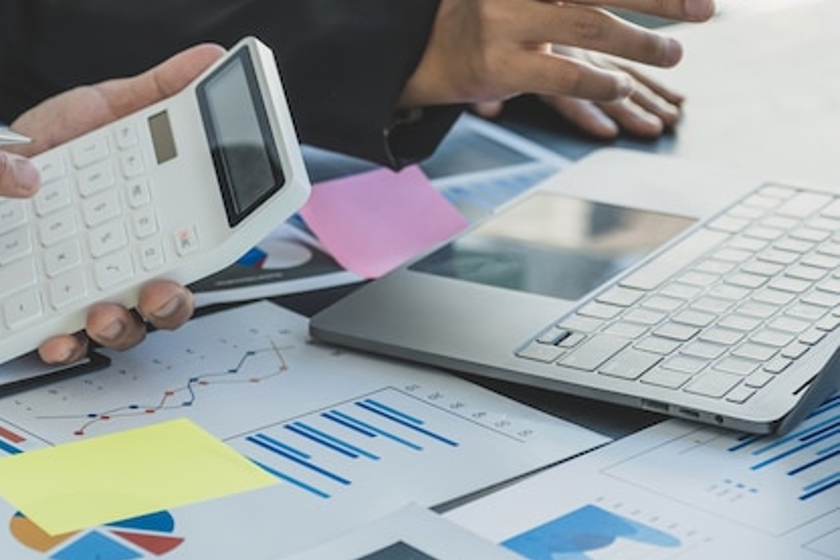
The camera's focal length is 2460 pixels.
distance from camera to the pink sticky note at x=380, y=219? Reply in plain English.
Roughly 130.3 cm from the viewpoint.
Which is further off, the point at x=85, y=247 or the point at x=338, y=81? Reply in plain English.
It's the point at x=338, y=81.
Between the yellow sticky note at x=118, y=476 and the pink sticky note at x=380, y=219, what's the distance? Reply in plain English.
It's about 34.6 cm.
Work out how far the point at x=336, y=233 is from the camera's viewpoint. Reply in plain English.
Approximately 127.6 cm.
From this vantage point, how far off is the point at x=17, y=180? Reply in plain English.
The camera is 111.8 cm from the point at x=17, y=180.
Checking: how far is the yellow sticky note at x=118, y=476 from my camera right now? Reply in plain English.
About 99.7 cm from the camera.
